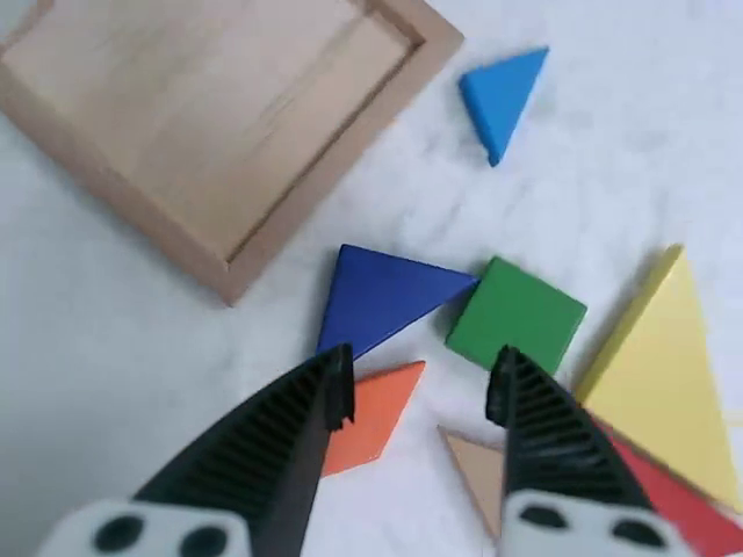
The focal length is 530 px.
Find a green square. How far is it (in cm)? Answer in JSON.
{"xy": [517, 313], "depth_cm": 17.7}
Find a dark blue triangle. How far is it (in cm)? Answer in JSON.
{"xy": [377, 296], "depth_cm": 17.2}
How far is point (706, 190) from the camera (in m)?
0.200
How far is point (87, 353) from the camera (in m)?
0.173
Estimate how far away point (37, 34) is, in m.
0.175
